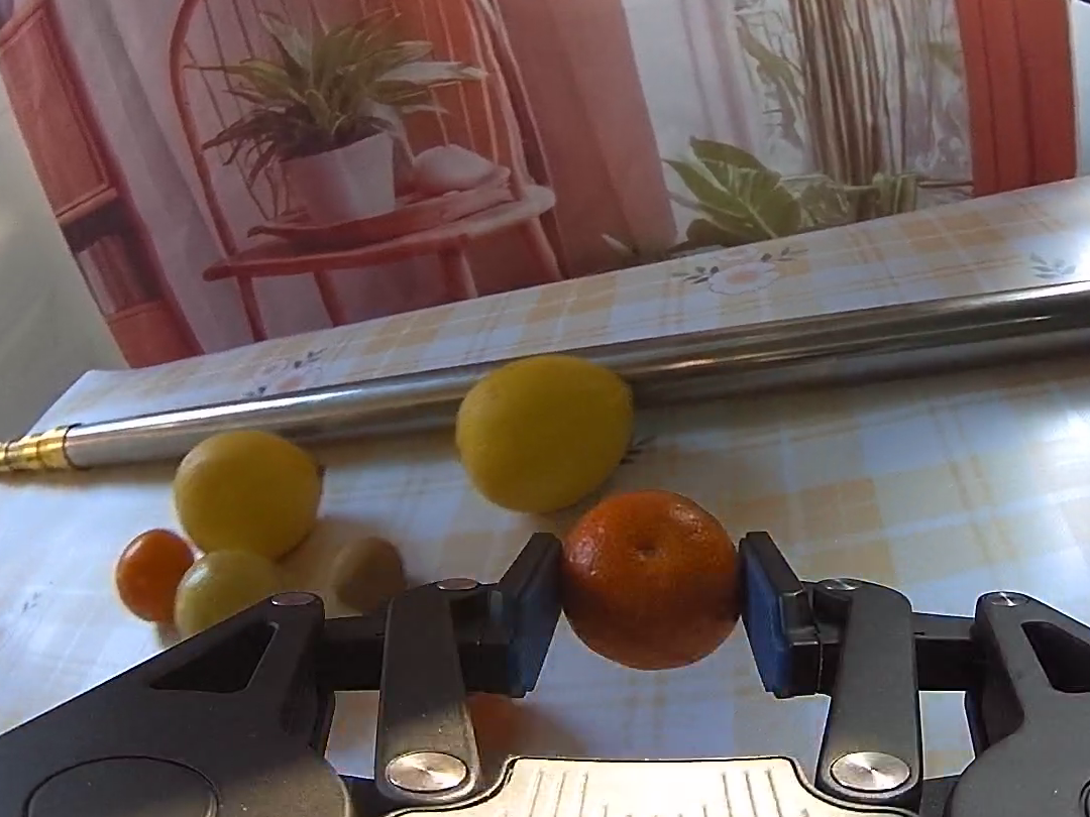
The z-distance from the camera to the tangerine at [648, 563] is 12.9 centimeters.
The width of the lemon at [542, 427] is 6.0 centimeters.
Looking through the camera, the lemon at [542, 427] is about 24.5 centimeters away.
